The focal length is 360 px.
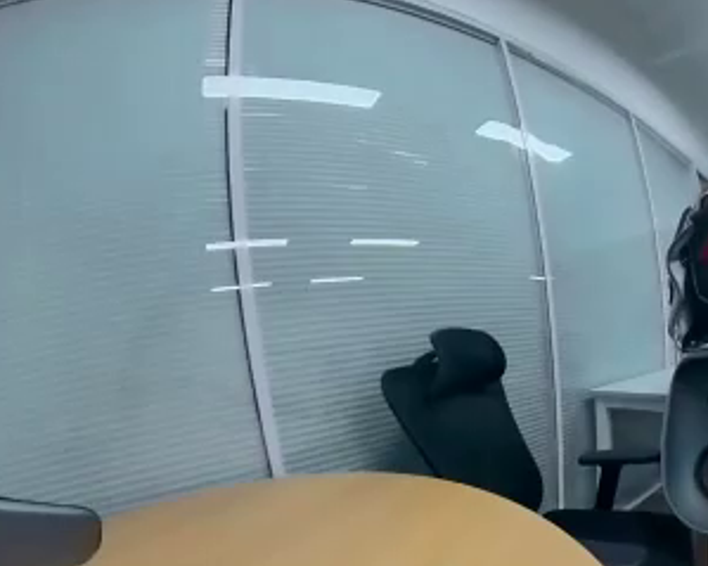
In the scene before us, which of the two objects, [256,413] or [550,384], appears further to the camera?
[550,384]

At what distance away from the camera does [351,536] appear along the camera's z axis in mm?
417

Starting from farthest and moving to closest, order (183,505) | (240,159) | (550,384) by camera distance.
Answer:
(550,384)
(240,159)
(183,505)

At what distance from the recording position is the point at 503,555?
0.300 meters

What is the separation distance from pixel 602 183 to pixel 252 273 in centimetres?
164.6

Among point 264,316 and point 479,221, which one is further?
point 479,221

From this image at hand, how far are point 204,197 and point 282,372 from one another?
0.498m

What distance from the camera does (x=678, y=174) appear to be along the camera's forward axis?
79.95 inches

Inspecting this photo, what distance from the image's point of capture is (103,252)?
2.832 ft

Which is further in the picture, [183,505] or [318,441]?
[318,441]

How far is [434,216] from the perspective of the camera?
118.7cm

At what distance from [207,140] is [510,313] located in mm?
1073

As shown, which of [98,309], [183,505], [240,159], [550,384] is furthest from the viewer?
[550,384]

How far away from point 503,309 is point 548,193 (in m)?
0.584

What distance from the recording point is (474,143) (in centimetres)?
132.4

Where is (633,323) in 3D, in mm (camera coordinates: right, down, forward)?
(1366, 100, 1482)

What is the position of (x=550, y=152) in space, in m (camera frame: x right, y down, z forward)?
(0.804, -0.612, 1.479)

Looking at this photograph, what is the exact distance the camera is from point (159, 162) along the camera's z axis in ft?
3.150

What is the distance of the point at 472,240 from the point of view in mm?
1218

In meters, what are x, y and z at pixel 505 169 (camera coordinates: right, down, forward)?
(0.548, -0.457, 1.349)

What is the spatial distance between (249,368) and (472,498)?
63.1 cm

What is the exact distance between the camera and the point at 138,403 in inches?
31.33

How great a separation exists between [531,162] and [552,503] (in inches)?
55.12
